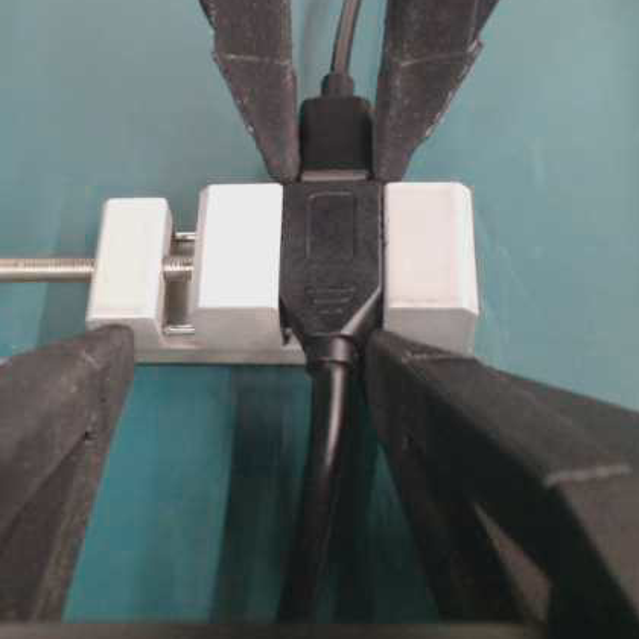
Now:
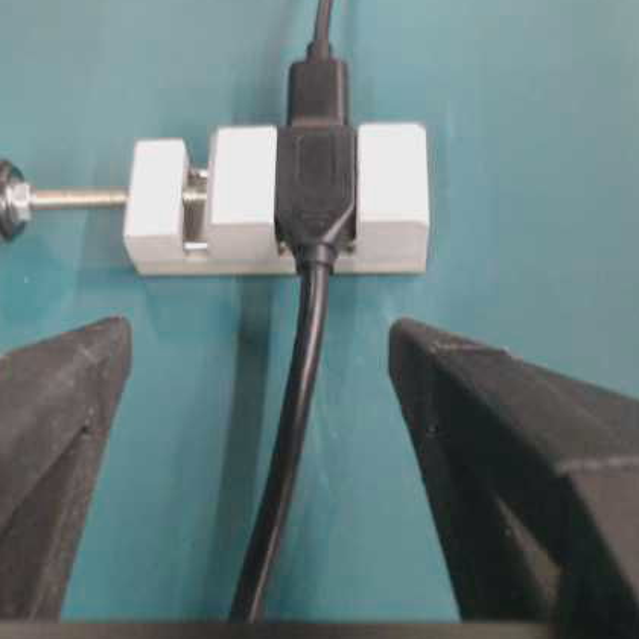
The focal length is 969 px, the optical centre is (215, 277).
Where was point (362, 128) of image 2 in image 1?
[391, 187]
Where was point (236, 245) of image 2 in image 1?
[230, 331]
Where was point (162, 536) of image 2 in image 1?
out of view
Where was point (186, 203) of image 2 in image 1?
[168, 276]
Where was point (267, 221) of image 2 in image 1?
[269, 304]
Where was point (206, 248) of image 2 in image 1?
[192, 333]
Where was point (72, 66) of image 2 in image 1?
[36, 102]
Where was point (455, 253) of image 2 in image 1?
[505, 342]
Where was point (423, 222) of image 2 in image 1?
[469, 311]
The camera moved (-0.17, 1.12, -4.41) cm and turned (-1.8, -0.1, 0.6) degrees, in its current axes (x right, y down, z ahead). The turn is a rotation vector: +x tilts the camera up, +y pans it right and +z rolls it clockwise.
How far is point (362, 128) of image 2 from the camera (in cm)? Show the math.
Match in image 1: (391, 187)
Lens distortion: small
With the camera's turn undone = (391, 187) rotated by (1.8, 0.1, -0.6) degrees = (392, 154)
Disparity in x = 392 − 362 = 30 px
Pixels from centre = 392 − 215 = 177 px
Depth = (focal length × move right − pixels from centre × move ahead) / disparity = (969 × (-0.17) − 177 × (-4.41)) / 30 = (-164.73 − (-780.57)) / 30 = 615.84 / 30 = 20.5 cm
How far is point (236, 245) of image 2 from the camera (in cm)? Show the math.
Match in image 1: (230, 331)
Lens distortion: small
With the camera's turn undone = (230, 331) rotated by (1.8, 0.1, -0.6) degrees = (232, 300)
Disparity in y = 300 − 245 = 55 px
Pixels from centre = 300 − 277 = 23 px
Depth = (focal length × move down − pixels from centre × move ahead) / disparity = (969 × 1.12 − 23 × (-4.41)) / 55 = (1085.28 − (-101.43)) / 55 = 1186.71 / 55 = 21.6 cm
